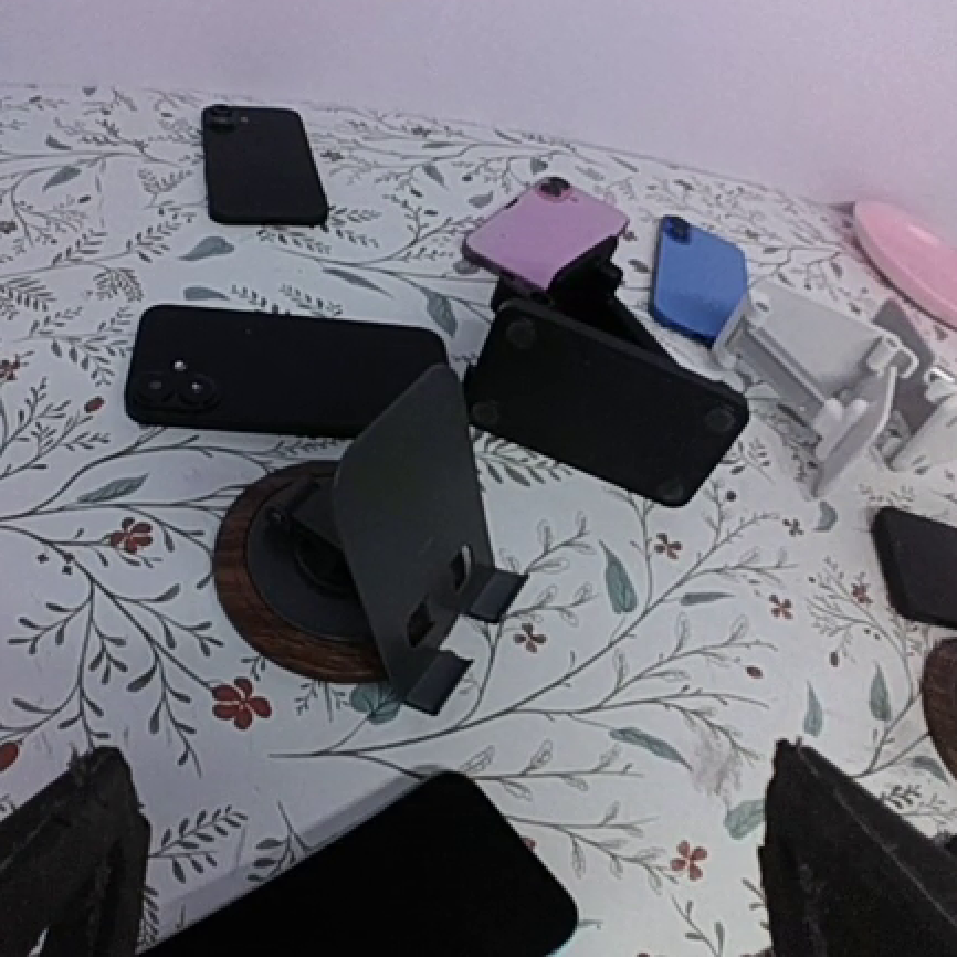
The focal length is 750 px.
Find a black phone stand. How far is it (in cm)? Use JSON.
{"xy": [359, 553], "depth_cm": 20.7}
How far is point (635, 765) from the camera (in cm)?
24.8
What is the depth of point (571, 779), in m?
0.24
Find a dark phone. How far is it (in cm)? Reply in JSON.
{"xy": [953, 580], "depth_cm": 34.6}
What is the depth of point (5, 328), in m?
0.31
